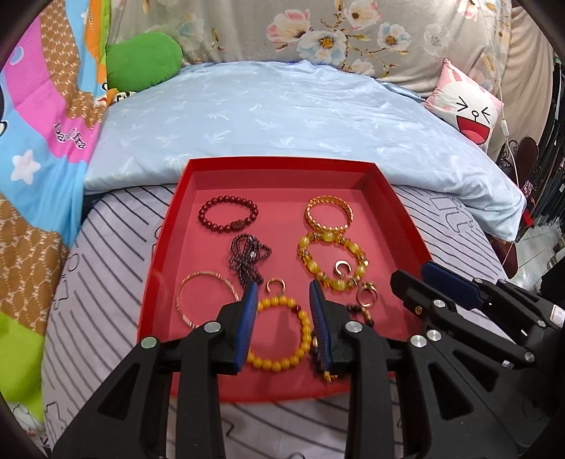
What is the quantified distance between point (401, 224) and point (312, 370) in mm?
172

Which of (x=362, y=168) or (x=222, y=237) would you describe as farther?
(x=362, y=168)

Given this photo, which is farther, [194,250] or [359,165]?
[359,165]

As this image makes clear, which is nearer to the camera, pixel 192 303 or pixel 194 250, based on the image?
pixel 192 303

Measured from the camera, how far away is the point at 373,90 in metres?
0.651

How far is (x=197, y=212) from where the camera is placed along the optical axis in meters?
0.244

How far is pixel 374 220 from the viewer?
25.9 centimetres

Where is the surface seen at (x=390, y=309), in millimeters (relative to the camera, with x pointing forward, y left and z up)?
(183, -105, -78)

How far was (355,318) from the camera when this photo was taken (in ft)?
0.573

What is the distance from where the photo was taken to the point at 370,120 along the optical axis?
419mm

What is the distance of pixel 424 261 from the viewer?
0.569 ft

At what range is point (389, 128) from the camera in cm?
41.1

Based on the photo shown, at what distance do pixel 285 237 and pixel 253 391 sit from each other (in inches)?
6.11

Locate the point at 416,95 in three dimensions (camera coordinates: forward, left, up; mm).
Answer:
(748, -646, 647)

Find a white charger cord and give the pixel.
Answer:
[505, 128]

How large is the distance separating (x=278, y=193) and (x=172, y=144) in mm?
175

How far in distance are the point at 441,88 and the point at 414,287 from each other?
1070 mm

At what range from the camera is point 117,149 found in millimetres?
261
